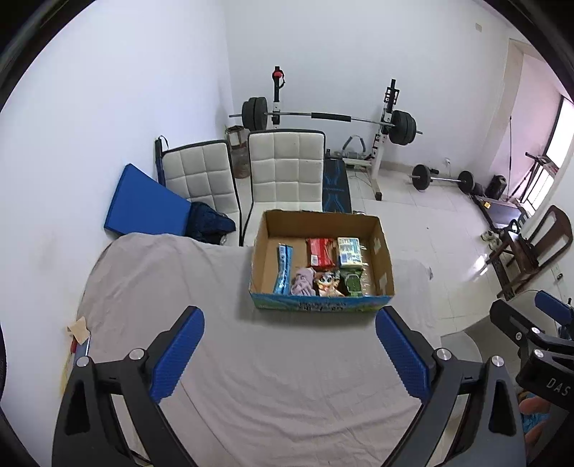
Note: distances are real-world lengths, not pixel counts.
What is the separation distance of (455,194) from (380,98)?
1.40m

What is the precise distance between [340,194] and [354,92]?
101.4 centimetres

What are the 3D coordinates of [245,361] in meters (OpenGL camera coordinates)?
(-0.102, -0.271, -0.446)

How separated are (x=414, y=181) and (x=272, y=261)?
2070 mm

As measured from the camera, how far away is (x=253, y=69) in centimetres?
150.4

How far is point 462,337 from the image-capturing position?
26.39 inches

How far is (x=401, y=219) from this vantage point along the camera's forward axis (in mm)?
1707

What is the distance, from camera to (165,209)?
2.840ft

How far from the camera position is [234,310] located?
527 millimetres

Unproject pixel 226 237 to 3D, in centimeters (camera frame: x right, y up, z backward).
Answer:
(-31.0, 2.4, -105.4)

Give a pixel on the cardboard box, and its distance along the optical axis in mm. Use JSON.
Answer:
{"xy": [321, 305], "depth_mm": 483}

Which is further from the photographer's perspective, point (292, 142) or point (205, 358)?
point (292, 142)

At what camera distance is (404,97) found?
5.085 feet

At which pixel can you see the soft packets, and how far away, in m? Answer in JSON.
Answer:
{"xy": [321, 252], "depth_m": 0.604}

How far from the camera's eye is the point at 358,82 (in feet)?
5.00

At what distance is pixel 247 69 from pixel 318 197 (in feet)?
4.72

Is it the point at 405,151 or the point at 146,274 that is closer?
the point at 146,274

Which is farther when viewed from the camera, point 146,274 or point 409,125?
point 409,125

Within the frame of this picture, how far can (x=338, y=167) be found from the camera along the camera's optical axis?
182.2 cm
